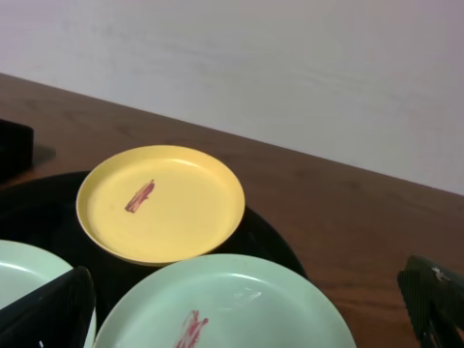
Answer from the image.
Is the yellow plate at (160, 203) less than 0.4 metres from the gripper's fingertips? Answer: yes
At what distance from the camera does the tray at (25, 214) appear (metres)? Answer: 0.321
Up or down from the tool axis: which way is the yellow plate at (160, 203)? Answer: down
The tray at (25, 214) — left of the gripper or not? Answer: yes
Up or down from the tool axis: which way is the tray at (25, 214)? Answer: down
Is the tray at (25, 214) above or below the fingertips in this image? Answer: above
